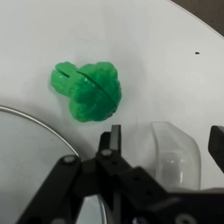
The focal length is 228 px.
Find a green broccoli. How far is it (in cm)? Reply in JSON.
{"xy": [98, 90], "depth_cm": 16.5}
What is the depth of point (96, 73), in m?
0.165
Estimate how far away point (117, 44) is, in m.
0.214
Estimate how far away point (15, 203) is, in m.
0.214
